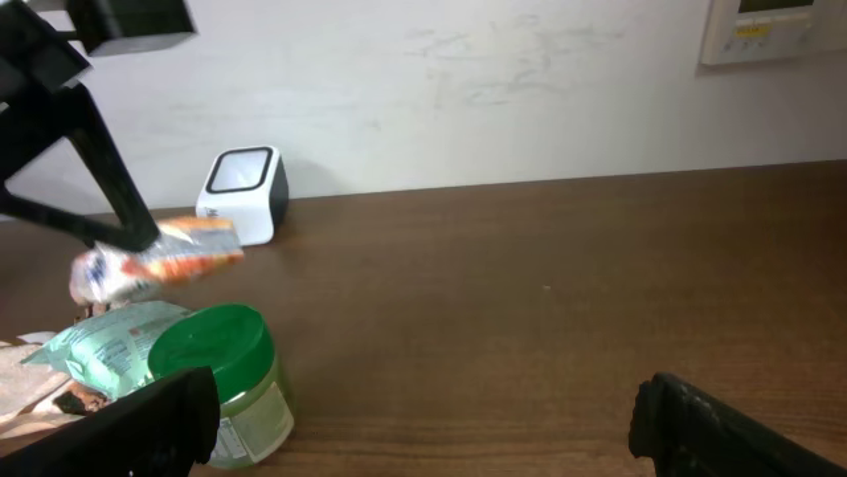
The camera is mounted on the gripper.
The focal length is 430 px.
Do the gripper's fingertips sit more than 20 cm away from the pale blue-green packet, measured in a straight line? Reply YES or NO.
YES.

Name the horizontal side of the green lid, as seen in the picture, where the gripper is.
Right.

